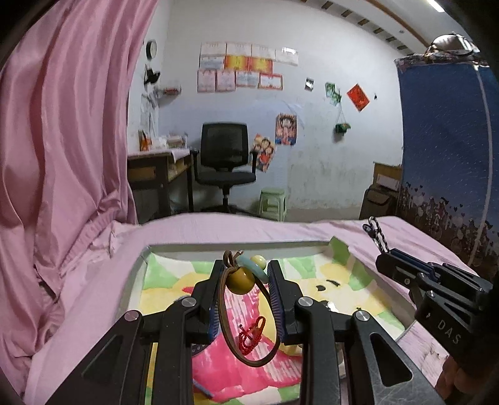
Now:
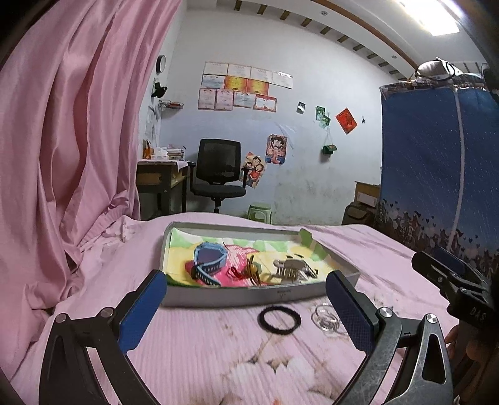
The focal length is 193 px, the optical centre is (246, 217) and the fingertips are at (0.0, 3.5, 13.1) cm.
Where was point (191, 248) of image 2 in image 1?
[176, 288]
